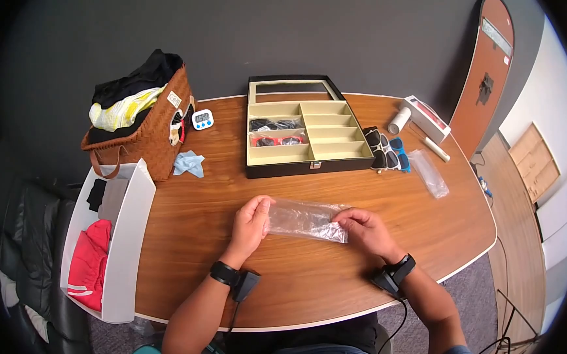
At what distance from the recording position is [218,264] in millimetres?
334

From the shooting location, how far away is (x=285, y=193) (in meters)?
0.486

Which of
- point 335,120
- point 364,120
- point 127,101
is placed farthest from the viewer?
point 364,120

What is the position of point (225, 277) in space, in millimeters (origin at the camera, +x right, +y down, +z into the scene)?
(-106, 184, 327)

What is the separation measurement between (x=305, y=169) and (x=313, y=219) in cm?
15.3

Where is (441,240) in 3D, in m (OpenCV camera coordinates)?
(0.420, 0.171, 0.393)

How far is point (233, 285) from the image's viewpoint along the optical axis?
0.331 m

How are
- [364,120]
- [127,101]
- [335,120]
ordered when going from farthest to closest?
[364,120], [335,120], [127,101]

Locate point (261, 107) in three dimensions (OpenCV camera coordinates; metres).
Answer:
(-0.066, -0.214, 0.595)

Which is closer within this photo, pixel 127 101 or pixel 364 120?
pixel 127 101

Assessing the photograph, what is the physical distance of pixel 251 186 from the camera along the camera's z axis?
49.3cm

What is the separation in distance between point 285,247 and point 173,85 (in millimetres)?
525

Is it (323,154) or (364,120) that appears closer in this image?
(323,154)

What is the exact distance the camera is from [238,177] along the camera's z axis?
1.655 feet

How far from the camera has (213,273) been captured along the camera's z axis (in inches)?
12.80

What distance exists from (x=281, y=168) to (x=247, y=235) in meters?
0.197

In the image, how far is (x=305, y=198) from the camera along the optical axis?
47.6 centimetres

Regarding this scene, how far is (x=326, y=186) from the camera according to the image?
49.5cm

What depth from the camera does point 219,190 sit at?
483mm

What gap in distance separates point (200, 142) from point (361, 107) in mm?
584

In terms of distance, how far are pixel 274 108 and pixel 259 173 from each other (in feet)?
0.765

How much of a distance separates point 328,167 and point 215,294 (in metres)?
0.391

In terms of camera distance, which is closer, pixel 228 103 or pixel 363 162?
pixel 363 162
